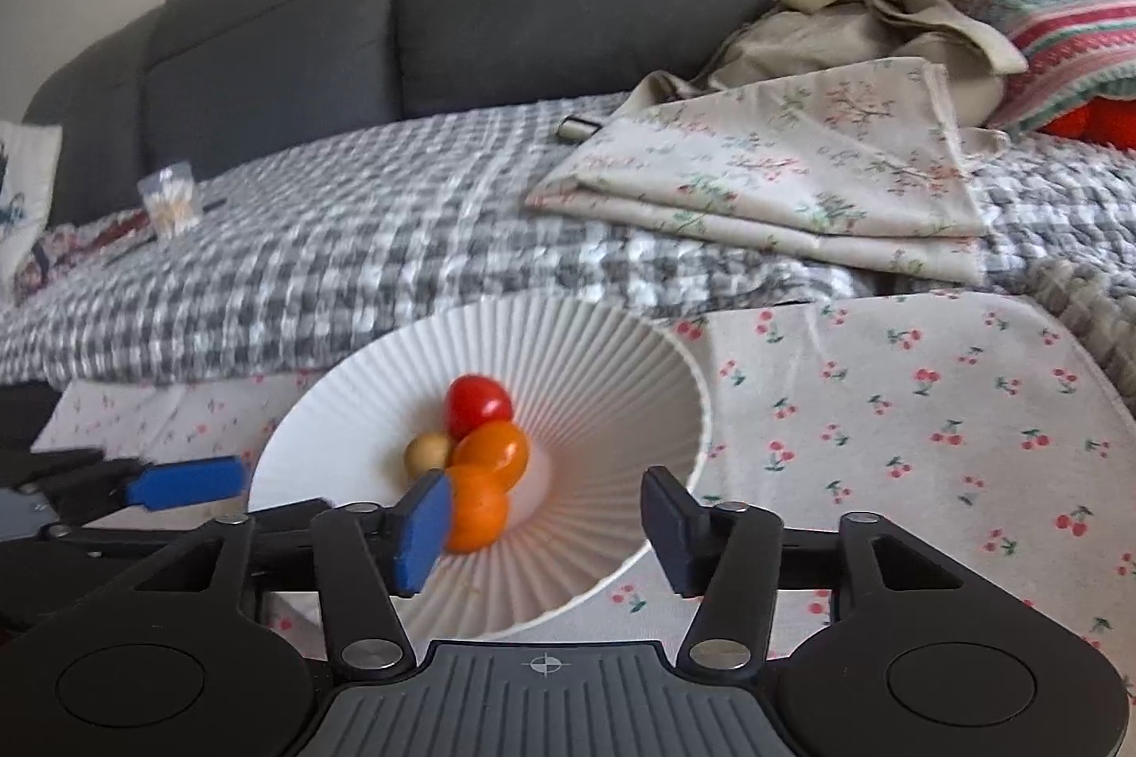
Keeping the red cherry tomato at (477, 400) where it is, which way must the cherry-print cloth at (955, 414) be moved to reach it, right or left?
left
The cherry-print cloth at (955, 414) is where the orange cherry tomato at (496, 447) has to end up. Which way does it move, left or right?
right
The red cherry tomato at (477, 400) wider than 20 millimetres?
yes
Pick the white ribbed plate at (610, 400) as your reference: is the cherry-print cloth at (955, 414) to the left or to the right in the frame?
right
